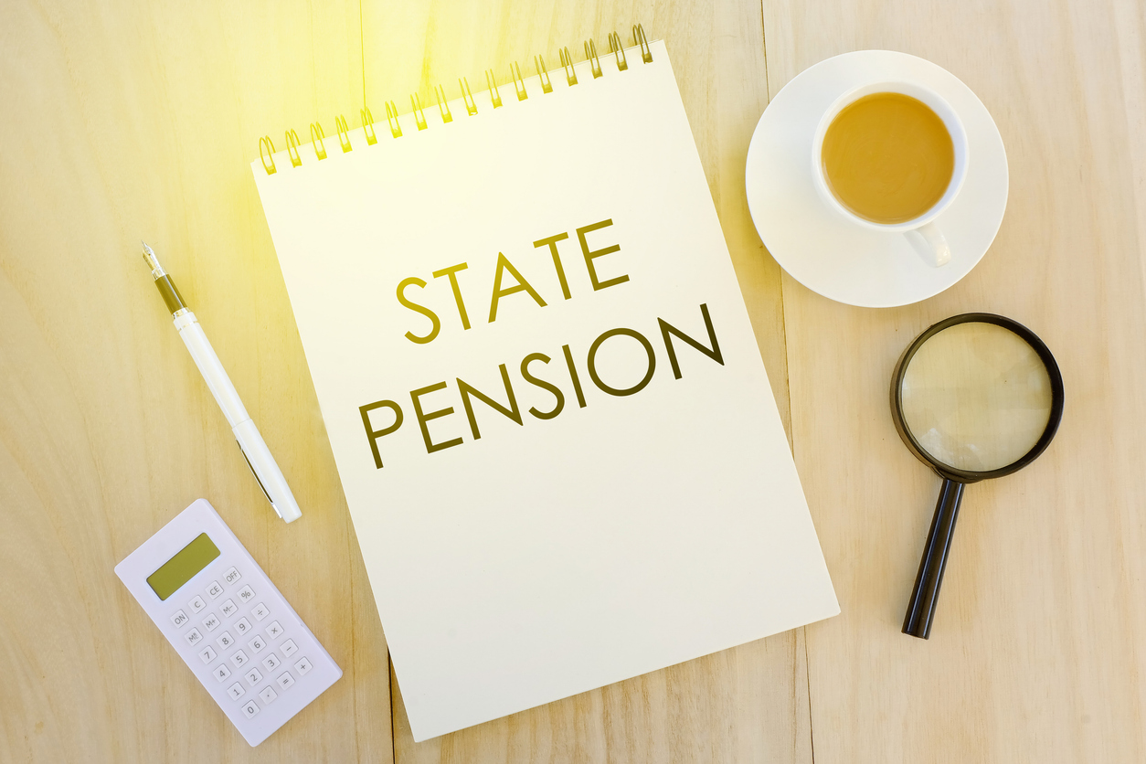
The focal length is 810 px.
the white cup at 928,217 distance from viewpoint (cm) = 36
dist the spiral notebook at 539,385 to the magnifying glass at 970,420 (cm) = 21
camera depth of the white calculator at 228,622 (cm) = 40
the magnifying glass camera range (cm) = 39
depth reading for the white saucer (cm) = 39
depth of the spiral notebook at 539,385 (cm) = 40
